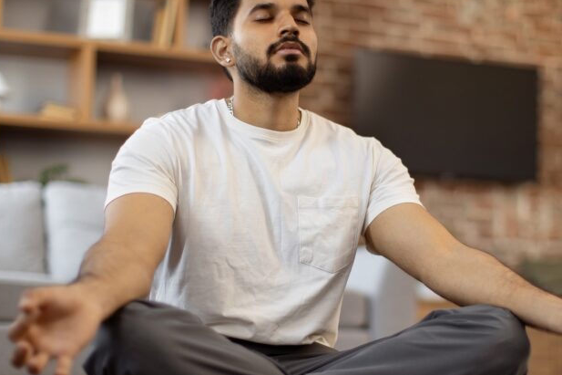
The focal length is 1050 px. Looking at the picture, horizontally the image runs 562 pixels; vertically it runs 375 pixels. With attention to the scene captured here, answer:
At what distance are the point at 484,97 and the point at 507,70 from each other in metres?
0.22

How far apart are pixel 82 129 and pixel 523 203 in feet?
8.62

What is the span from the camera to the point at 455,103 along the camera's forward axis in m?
5.87

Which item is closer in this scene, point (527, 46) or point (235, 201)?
point (235, 201)

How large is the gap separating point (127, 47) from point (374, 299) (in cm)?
192

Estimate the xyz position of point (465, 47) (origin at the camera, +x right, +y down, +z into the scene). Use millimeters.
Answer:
(1079, -814, 6076)

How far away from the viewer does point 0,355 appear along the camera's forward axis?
347cm

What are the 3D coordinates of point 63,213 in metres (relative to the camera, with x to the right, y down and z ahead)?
(-0.88, 0.11, 4.26)

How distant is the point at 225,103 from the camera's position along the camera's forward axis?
2.08 m

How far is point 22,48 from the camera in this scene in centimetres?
510

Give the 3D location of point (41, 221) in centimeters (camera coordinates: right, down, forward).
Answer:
(-97, 14, 427)

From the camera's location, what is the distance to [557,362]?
5.39 m

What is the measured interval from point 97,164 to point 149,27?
29.9 inches

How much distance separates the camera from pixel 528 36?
245 inches

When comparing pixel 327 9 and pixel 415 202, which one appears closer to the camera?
pixel 415 202

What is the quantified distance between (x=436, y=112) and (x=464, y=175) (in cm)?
39

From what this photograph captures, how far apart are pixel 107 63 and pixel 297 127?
3.48m

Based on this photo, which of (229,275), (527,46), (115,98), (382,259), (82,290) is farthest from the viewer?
(527,46)

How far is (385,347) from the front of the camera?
1.67 meters

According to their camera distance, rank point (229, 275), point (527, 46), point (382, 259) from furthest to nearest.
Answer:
point (527, 46), point (382, 259), point (229, 275)

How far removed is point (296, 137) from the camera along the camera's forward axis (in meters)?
2.00

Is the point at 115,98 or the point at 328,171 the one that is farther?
the point at 115,98

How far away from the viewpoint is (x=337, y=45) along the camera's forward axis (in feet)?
19.1
